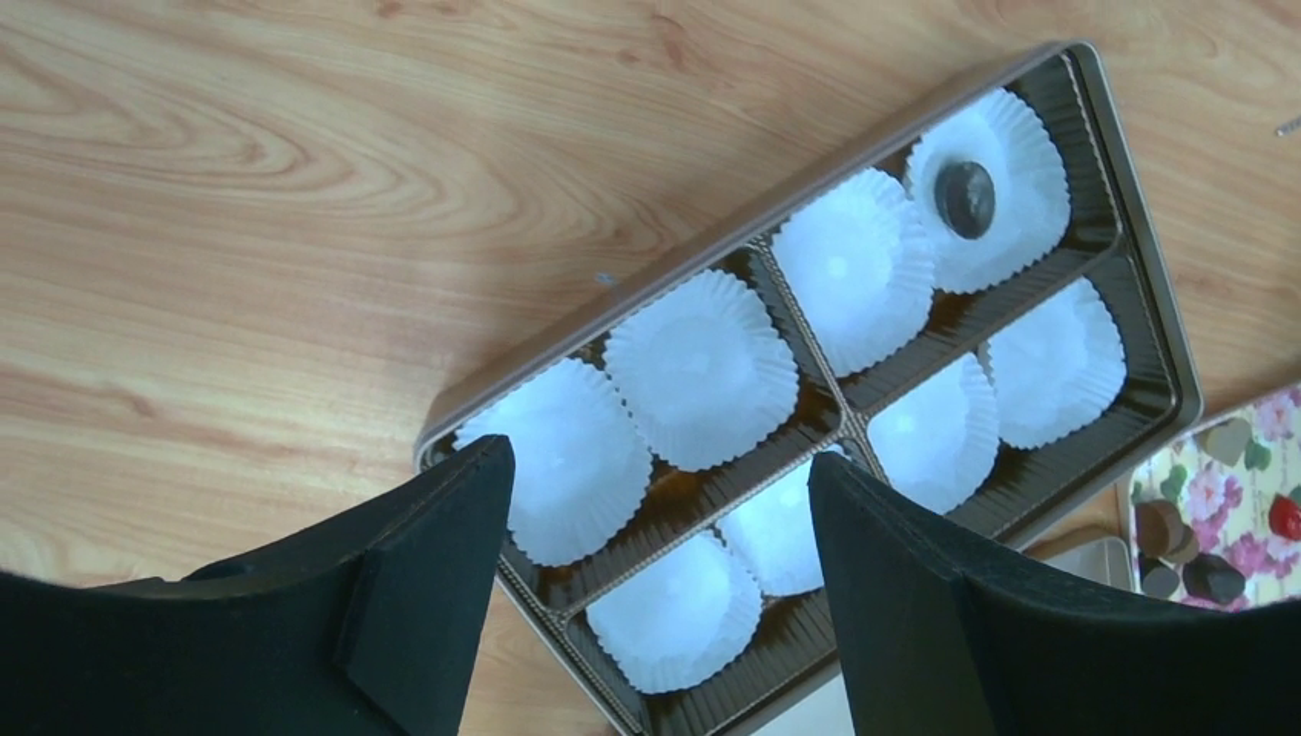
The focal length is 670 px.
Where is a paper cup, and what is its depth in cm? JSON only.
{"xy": [697, 353], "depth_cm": 31.3}
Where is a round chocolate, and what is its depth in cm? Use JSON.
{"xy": [964, 183], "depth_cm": 30.6}
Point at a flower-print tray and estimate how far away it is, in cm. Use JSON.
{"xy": [1221, 494], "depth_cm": 41.1}
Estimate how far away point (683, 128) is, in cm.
29.3
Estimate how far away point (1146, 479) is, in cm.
39.7
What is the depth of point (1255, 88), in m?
0.355
